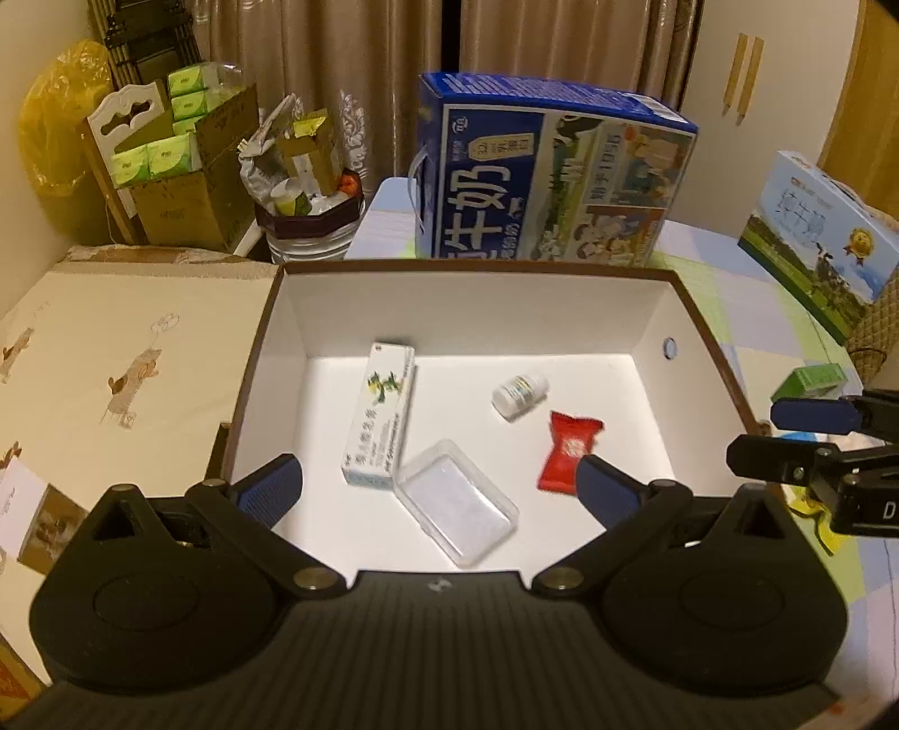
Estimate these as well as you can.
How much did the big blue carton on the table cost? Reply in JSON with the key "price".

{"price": "can't tell from the photo"}

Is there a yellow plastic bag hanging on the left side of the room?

Yes, there is.

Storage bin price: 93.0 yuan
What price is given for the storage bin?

93.0 yuan

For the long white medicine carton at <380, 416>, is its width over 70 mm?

no

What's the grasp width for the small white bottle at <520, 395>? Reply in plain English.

Measured across, the small white bottle at <520, 395> comes to 34 mm.

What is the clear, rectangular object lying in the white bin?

It is a small clear plastic container.

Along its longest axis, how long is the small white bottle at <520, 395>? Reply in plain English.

Lengthwise, the small white bottle at <520, 395> comes in at around 52 mm.

